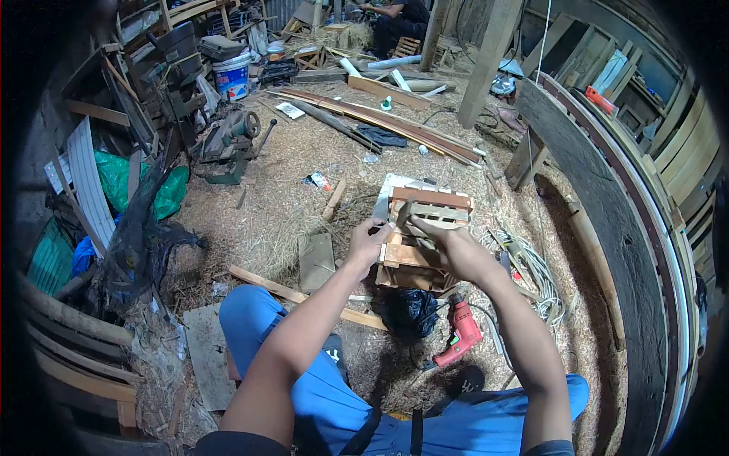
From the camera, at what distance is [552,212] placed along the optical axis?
2.953 ft

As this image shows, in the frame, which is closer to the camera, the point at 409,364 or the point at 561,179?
the point at 409,364

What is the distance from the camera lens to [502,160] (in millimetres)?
1100

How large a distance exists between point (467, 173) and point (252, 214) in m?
1.023

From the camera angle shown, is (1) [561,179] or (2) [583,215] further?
(1) [561,179]

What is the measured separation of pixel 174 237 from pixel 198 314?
36.3 centimetres

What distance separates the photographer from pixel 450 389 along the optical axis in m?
0.617

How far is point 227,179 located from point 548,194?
1524mm

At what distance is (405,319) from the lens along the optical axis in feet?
2.353

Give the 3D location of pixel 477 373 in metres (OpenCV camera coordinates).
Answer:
(0.362, 0.484, 0.656)

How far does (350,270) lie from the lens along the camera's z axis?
43.1cm

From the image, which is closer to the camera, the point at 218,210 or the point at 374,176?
the point at 218,210

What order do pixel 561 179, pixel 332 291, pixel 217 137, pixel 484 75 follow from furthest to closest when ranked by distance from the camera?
pixel 561 179 → pixel 484 75 → pixel 217 137 → pixel 332 291

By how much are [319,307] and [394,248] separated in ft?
0.590

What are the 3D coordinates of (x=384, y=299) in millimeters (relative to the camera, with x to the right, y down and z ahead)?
(35, 205, 725)

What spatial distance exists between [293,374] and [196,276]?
731 mm

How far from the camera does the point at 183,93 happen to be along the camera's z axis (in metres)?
0.528

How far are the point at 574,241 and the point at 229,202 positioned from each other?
1612 mm

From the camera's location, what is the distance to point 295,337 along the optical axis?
1.018ft

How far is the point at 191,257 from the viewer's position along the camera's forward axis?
0.750 m

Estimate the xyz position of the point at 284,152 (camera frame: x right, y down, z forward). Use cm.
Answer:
(-44.4, -40.7, 105.7)

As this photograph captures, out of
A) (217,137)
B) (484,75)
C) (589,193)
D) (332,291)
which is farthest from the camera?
(484,75)

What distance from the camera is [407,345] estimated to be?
0.688 metres
